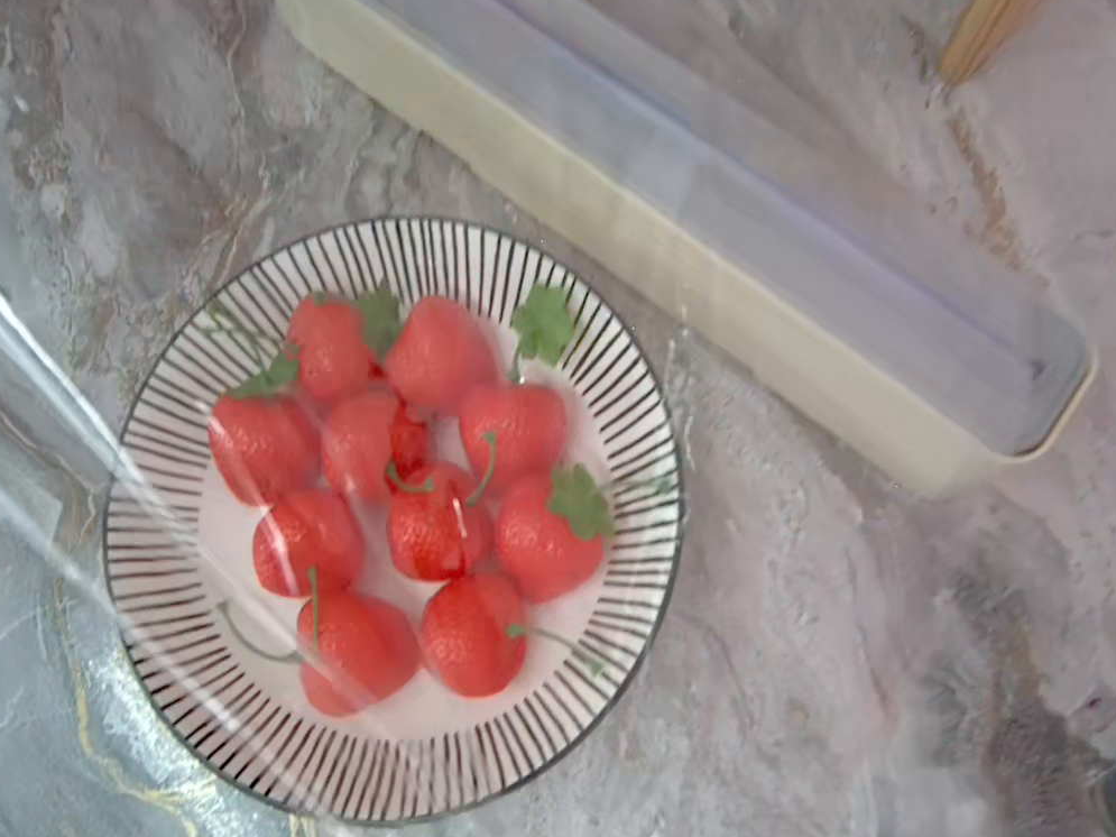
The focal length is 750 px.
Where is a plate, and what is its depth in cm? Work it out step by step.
Pixel: (431, 751)
Endpoints: (311, 236), (477, 802)
Size in pixels = √((477 − 311)² + (802 − 236)²) = 590 px
Real size ≈ 20.3 cm
Depth = focal length × real size ÷ size in pixels = 750 × 20.3 ÷ 590 = 25.8 cm
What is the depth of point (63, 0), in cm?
36.7
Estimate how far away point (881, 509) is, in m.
0.29
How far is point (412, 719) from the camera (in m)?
0.27
